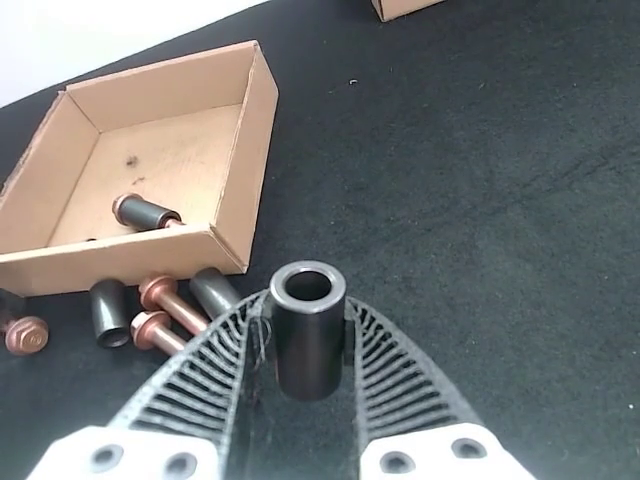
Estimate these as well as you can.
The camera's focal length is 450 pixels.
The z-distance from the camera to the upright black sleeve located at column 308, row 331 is 4.5 in.
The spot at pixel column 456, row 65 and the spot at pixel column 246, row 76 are 5.4 in apart.
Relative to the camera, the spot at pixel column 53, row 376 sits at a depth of 9.5 in.
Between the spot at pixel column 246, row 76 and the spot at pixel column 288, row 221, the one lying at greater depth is the spot at pixel column 246, row 76.
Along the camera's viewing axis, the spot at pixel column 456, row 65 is 11.3 in out.
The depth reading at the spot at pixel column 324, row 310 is 4.4 in.
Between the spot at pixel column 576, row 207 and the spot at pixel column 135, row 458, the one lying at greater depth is the spot at pixel column 576, row 207.
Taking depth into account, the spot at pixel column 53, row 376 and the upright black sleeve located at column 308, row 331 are 7.6 in apart.
